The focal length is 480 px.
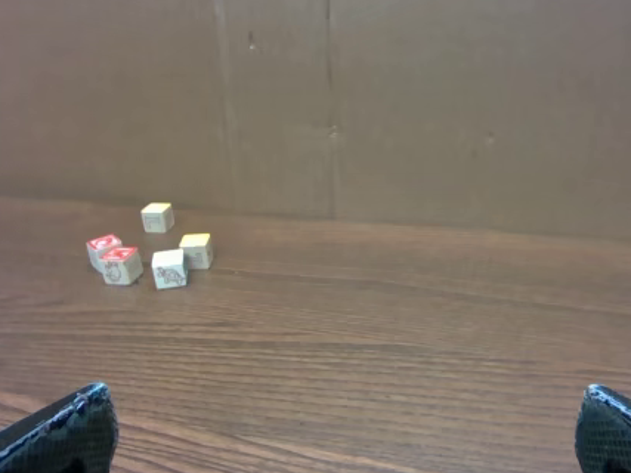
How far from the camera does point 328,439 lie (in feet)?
1.05

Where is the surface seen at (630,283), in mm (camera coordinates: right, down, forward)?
(322, 48, 469)

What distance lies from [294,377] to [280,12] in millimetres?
419

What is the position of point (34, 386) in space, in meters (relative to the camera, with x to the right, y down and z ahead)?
(-0.218, 0.117, 0.384)

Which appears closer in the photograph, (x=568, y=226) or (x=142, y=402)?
(x=142, y=402)

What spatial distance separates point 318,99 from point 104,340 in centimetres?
36.2

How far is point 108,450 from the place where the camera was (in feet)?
0.31

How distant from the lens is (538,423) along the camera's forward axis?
0.32 metres

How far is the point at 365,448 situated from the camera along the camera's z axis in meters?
0.31

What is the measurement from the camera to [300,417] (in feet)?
1.11

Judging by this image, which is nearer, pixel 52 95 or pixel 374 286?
pixel 374 286

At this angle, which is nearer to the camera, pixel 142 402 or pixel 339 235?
pixel 142 402

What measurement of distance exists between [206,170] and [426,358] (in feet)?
1.42

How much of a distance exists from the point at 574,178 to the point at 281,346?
39.1 centimetres

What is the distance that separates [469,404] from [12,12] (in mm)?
765

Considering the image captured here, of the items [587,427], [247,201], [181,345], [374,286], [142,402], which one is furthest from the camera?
[247,201]

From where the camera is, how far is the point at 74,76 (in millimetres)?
693

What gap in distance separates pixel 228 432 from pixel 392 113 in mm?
404

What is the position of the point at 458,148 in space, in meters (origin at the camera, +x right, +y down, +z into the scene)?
(0.173, -0.106, 0.568)

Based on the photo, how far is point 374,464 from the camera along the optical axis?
0.30 m

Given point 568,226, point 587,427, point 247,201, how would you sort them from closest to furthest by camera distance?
point 587,427
point 568,226
point 247,201

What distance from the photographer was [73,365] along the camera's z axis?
40.4 cm

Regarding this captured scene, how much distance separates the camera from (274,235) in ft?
2.02
